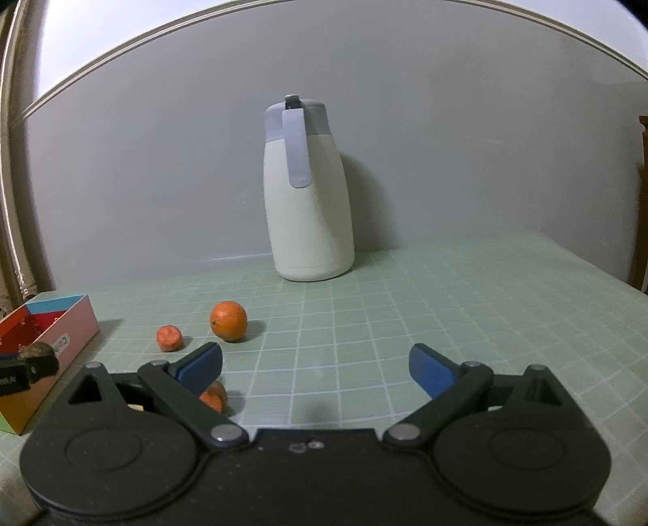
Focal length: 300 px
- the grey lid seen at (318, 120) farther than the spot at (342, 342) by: 9 cm.
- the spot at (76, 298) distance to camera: 34 cm.
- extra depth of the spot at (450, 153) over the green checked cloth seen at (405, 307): 15 cm.
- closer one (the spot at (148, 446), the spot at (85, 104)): The spot at (148, 446).
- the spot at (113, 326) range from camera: 37 cm.
